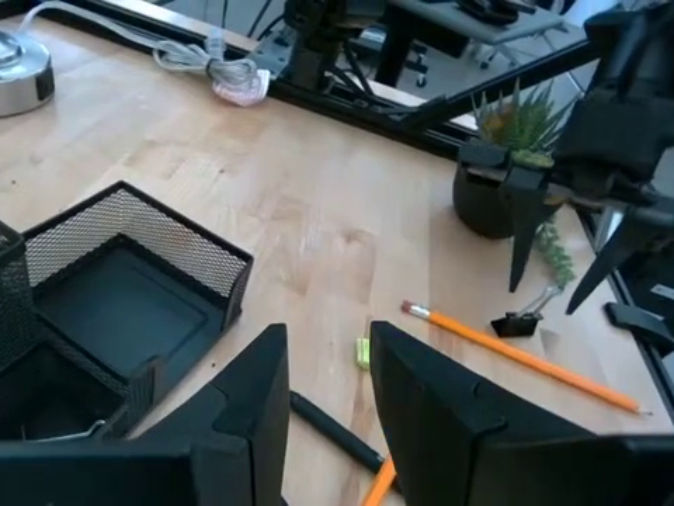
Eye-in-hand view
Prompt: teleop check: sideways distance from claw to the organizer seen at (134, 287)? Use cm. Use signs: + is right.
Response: -10.6

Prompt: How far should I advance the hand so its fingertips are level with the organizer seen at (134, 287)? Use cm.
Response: 16.9

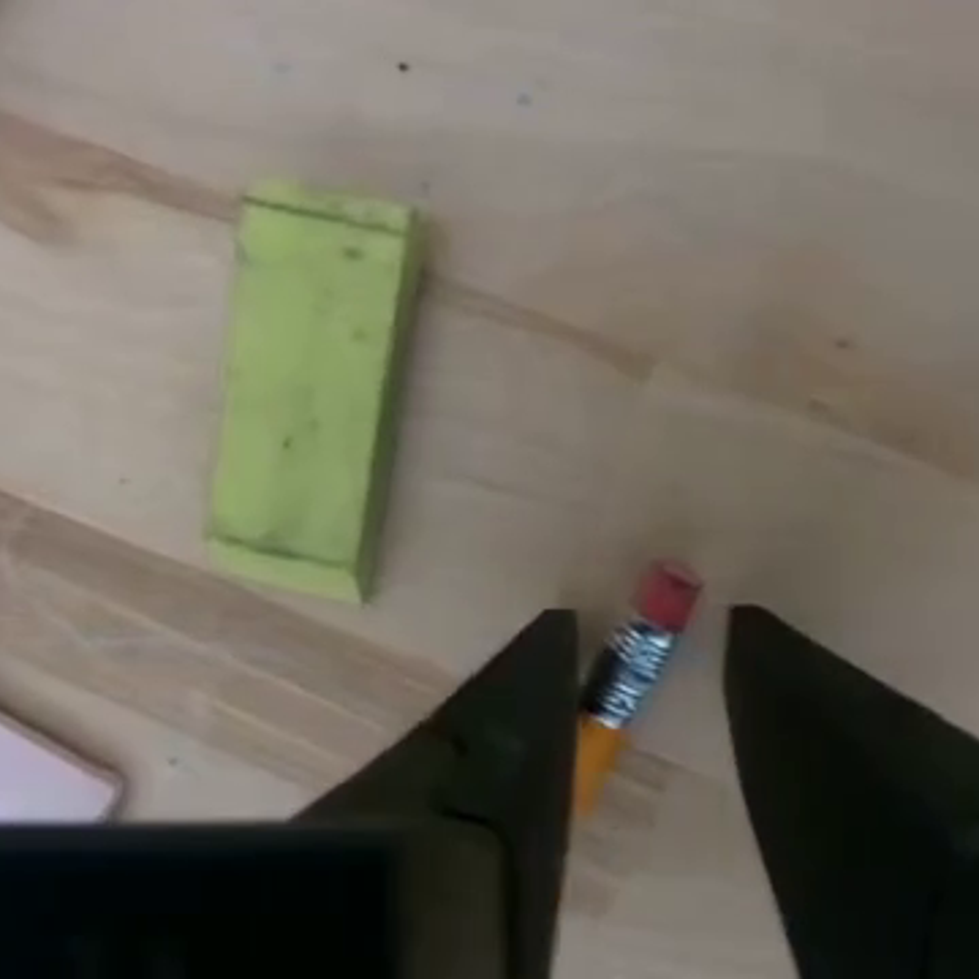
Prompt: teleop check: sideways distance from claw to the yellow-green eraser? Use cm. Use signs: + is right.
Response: -3.5

